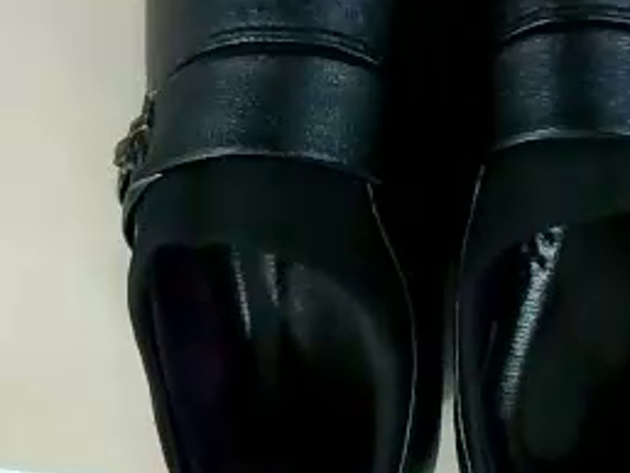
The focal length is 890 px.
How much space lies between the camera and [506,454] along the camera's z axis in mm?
176

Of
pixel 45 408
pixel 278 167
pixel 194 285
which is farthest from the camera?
pixel 45 408

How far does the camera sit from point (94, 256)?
299 millimetres

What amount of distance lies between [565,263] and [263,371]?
7.4cm

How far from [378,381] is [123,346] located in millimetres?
151

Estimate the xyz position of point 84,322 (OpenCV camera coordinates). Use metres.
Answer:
(-0.083, 0.030, 0.310)

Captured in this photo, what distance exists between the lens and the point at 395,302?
6.87 inches

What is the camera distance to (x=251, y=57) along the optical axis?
17.5cm

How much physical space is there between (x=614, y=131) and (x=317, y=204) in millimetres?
57

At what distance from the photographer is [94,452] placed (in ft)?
1.08

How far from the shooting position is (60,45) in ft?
0.90

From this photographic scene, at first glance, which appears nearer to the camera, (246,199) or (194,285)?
(246,199)

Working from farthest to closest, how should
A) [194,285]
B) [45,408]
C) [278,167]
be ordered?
[45,408] > [194,285] > [278,167]

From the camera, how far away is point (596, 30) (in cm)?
15.6

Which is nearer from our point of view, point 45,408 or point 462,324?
point 462,324

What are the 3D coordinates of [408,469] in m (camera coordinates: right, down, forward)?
(0.021, 0.052, 0.194)

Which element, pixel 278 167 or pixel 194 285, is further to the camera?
pixel 194 285

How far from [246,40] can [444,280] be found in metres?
0.07

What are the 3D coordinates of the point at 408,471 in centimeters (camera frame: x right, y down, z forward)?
(2.1, 5.3, 19.5)

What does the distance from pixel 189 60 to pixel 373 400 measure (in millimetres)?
82

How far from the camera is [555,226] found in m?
0.15

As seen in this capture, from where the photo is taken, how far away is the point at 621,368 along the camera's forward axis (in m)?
0.17

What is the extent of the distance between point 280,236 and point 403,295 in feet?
0.09
